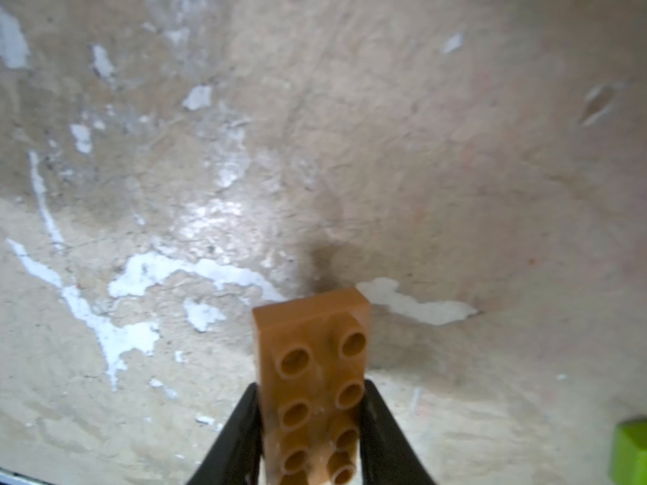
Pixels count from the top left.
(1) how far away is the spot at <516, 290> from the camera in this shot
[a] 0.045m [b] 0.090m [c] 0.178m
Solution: [b]
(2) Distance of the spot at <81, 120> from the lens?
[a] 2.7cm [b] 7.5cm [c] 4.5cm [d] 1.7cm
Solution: [b]
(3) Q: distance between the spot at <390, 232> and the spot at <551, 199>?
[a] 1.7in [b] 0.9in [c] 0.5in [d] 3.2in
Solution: [a]
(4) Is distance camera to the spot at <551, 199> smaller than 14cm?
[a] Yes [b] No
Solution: [a]
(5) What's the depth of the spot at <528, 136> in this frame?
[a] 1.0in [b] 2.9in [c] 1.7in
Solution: [b]
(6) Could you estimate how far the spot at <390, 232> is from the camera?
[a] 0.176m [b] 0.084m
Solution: [b]
